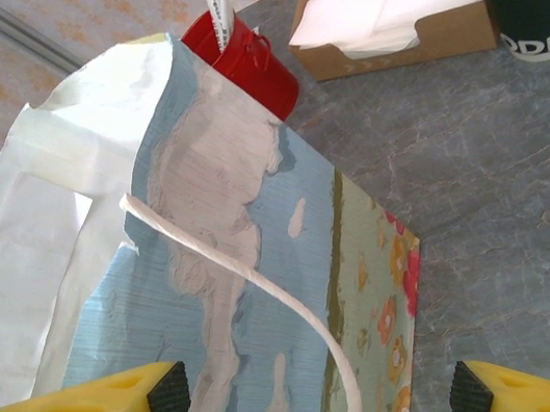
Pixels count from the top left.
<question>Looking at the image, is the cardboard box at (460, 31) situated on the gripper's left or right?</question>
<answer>Right.</answer>
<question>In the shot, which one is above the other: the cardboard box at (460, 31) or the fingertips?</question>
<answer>The cardboard box at (460, 31).</answer>
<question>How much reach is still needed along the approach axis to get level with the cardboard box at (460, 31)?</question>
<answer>0.333 meters.</answer>
